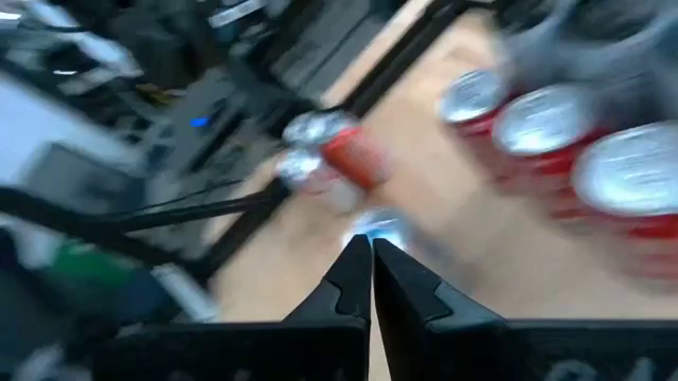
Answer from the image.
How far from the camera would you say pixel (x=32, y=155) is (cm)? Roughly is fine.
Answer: 263cm
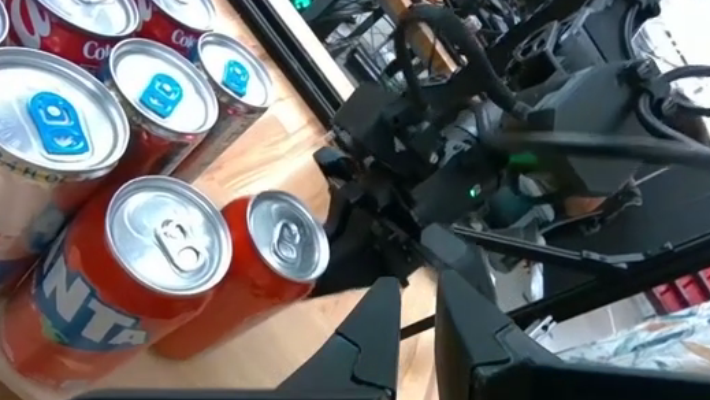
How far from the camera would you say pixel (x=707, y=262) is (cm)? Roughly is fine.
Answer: 56cm
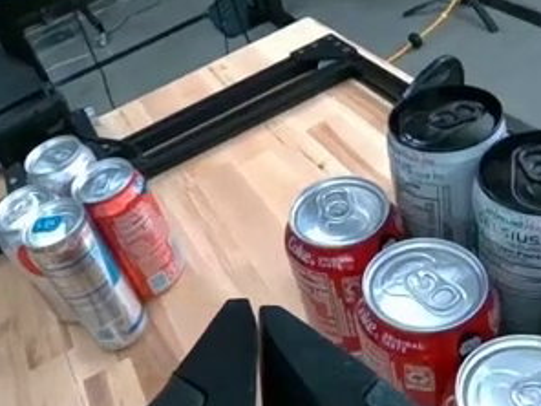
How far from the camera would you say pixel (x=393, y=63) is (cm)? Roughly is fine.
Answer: 238cm
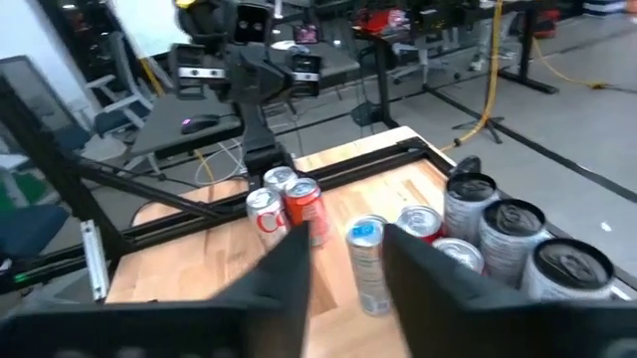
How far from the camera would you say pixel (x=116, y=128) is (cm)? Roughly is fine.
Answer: 258cm
